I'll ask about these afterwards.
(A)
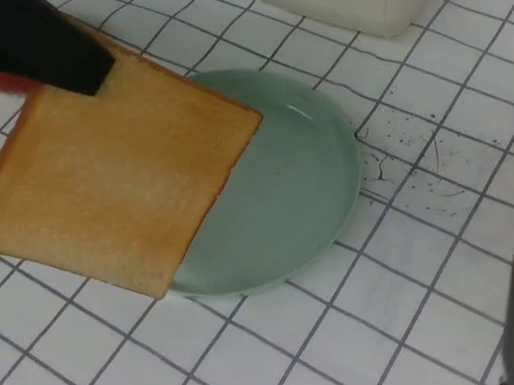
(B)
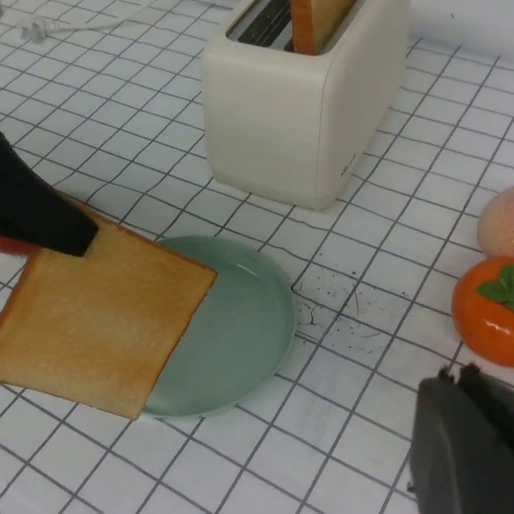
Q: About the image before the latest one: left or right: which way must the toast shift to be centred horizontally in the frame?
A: right
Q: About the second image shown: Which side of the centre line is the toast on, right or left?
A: left
